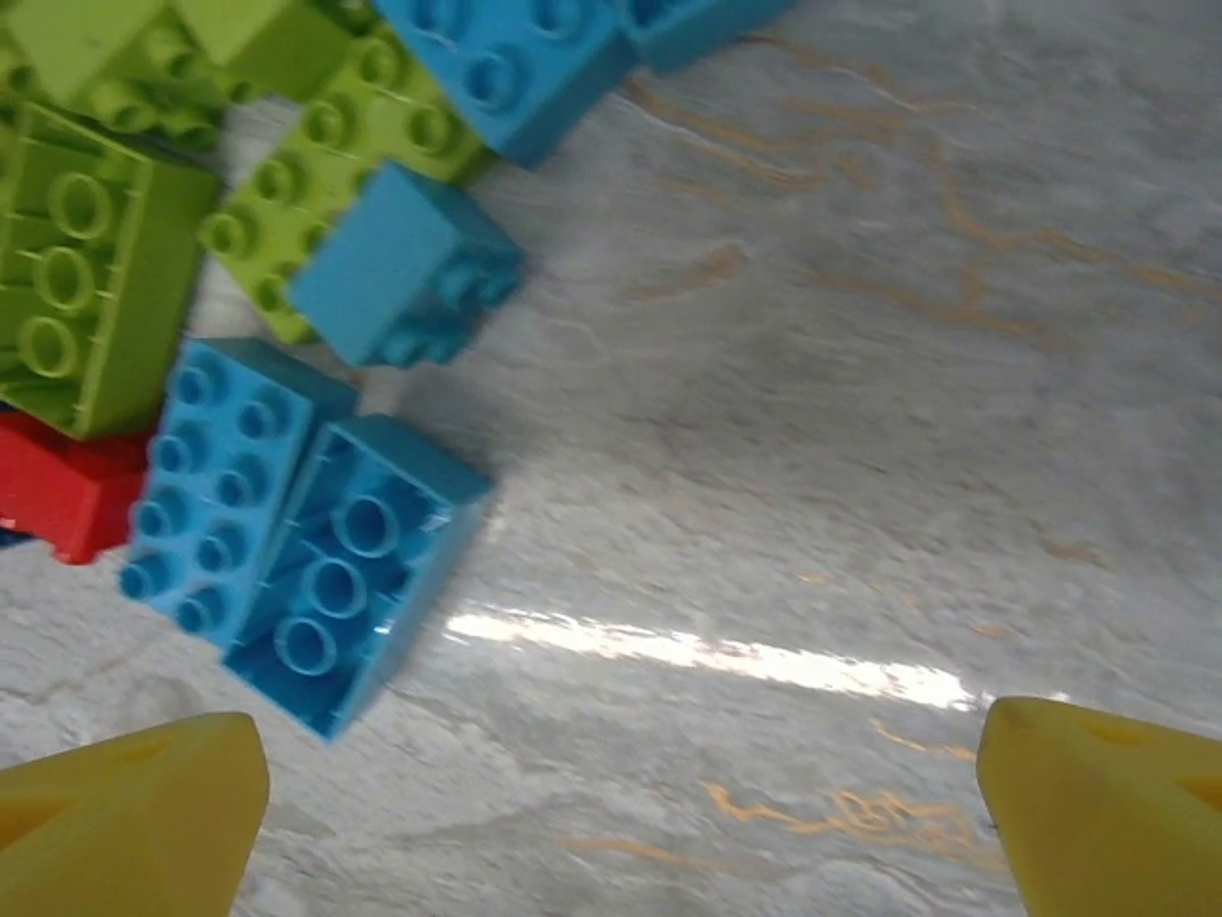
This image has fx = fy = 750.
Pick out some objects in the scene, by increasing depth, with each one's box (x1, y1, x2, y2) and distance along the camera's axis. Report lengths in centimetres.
1. blue toy brick: [288, 164, 523, 367], 12.8 cm
2. blue toy brick: [376, 0, 636, 166], 13.0 cm
3. green toy brick: [174, 0, 351, 101], 13.7 cm
4. green toy brick: [8, 0, 258, 149], 13.9 cm
5. green toy brick: [200, 25, 493, 344], 14.6 cm
6. blue toy brick: [118, 338, 357, 648], 15.1 cm
7. red toy brick: [0, 413, 153, 564], 15.4 cm
8. blue toy brick: [223, 415, 491, 741], 15.6 cm
9. green toy brick: [0, 103, 218, 439], 15.8 cm

